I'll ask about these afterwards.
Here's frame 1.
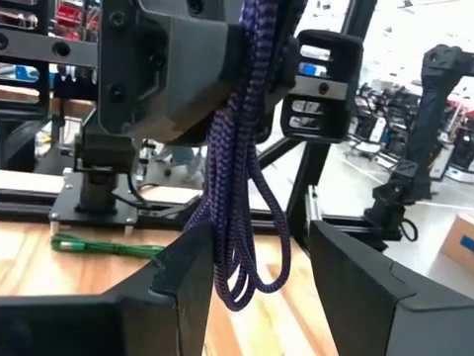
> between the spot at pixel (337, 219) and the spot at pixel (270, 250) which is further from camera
the spot at pixel (337, 219)
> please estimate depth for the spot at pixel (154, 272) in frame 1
6.8 cm
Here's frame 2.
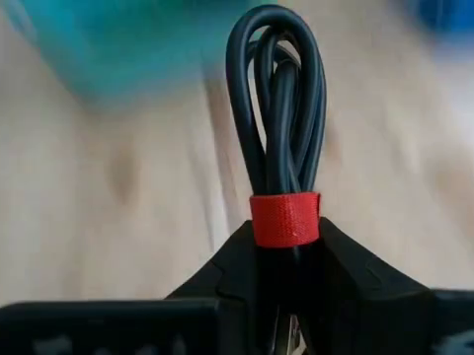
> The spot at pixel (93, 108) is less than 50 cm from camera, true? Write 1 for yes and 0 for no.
1
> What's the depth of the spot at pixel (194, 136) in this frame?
22.8 cm
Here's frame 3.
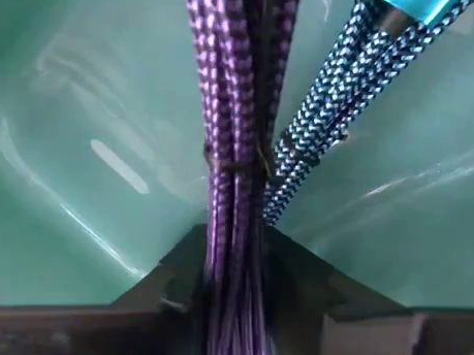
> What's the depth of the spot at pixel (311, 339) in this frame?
6.2 cm
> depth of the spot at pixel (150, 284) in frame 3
6.5 cm
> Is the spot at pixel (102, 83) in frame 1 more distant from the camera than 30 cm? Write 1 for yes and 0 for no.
0
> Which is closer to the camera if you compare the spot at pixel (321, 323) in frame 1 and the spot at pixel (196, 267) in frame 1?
the spot at pixel (196, 267) in frame 1
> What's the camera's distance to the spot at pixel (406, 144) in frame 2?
21.0 cm
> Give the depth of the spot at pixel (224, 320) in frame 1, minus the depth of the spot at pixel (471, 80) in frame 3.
28.7 cm
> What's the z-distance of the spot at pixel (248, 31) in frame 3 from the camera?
6.7 cm
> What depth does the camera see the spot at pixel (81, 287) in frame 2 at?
17.5 cm
